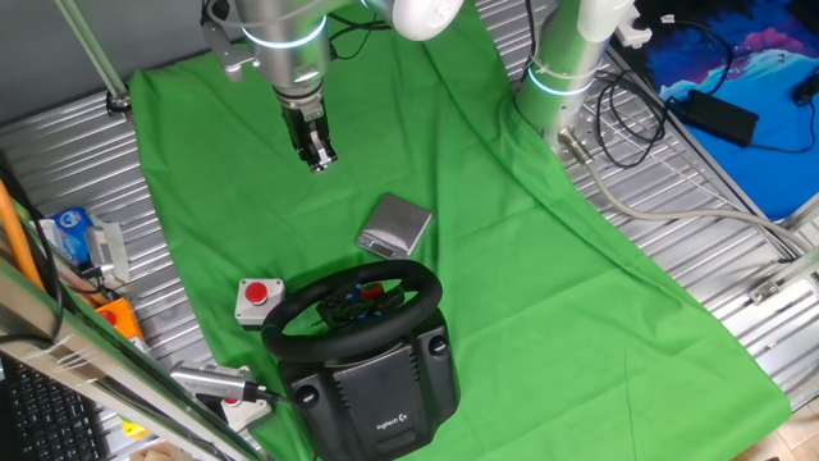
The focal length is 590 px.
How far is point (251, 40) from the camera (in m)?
0.700
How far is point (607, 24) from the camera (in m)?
0.938
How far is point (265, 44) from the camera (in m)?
0.690
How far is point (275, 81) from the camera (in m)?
0.733
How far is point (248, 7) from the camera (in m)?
0.637
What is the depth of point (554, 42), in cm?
99.2
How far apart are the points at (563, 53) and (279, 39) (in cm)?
52.8
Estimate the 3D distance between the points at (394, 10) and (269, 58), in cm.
17.2
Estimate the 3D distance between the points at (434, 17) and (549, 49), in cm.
43.9
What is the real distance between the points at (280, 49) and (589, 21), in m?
0.497
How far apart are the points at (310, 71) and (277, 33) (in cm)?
7.4
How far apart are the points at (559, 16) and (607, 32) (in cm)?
8.3
